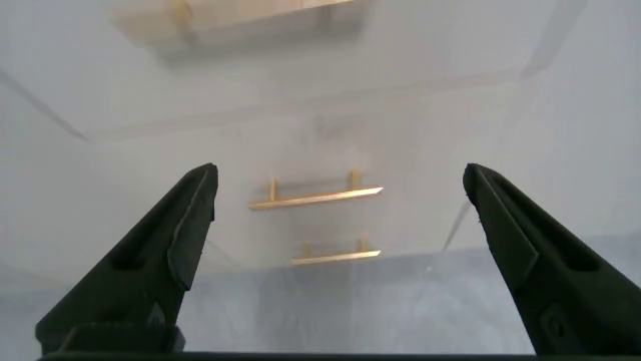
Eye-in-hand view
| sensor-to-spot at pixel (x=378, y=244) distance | 25 in |
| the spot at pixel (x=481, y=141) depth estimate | 15 in |
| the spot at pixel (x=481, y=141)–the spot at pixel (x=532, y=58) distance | 4 in |
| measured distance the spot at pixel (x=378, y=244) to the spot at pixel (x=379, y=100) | 15 in |
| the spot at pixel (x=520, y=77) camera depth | 12 in |
